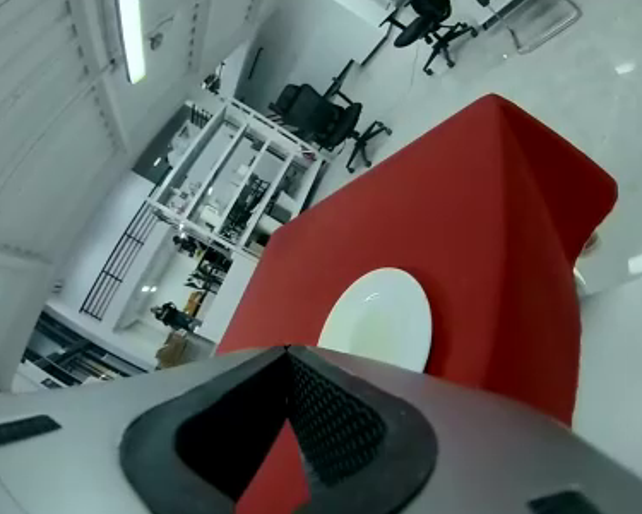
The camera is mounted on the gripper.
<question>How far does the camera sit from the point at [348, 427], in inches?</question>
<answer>3.0 inches.</answer>
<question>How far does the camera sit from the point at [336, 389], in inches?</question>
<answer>3.2 inches.</answer>
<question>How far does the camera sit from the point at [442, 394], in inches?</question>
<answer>3.1 inches.</answer>
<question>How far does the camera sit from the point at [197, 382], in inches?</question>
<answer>3.0 inches.</answer>
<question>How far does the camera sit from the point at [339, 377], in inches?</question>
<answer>3.4 inches.</answer>
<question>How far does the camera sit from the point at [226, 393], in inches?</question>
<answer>2.9 inches.</answer>
